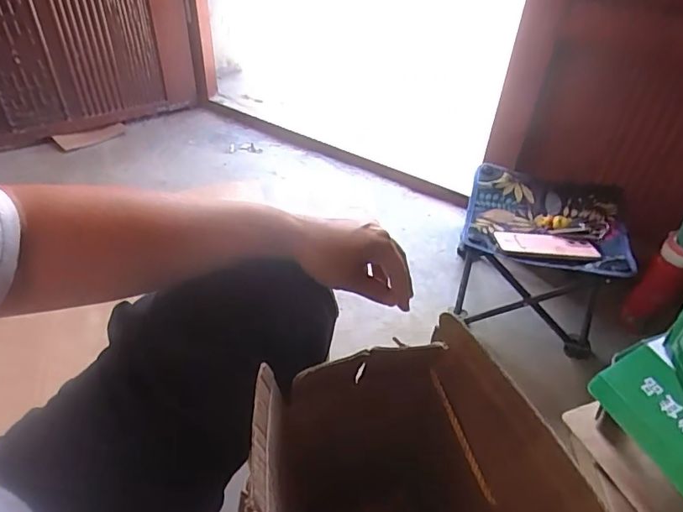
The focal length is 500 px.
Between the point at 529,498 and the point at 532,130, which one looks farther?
the point at 532,130

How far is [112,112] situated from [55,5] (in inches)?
11.88

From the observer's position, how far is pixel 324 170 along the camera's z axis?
134.5 centimetres

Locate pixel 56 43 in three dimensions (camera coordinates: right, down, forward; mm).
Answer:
(-739, -552, 1246)

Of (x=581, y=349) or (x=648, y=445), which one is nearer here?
(x=648, y=445)

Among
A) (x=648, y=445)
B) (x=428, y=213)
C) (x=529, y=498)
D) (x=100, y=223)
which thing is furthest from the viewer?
(x=428, y=213)

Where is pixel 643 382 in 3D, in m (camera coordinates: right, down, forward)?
(0.372, 0.156, 0.635)

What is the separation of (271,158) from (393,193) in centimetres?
37.5

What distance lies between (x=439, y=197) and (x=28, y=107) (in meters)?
1.11

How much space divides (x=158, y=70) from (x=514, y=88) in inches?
37.71

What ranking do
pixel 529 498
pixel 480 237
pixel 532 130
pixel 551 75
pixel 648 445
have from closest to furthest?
pixel 529 498 → pixel 648 445 → pixel 480 237 → pixel 551 75 → pixel 532 130

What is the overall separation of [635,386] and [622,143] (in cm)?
59.1

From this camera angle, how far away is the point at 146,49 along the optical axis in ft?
4.36

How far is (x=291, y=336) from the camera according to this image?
43.6cm

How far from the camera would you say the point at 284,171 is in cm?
138.6

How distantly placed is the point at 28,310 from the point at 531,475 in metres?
0.37

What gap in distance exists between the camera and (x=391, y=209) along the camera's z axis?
1282mm

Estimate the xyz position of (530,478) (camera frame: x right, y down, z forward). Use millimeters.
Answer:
(134, 159, 362)

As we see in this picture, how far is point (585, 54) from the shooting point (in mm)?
951

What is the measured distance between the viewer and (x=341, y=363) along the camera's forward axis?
369 mm

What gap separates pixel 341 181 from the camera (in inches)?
51.53

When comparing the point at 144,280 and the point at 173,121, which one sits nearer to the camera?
the point at 144,280

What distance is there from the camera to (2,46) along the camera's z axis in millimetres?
1146
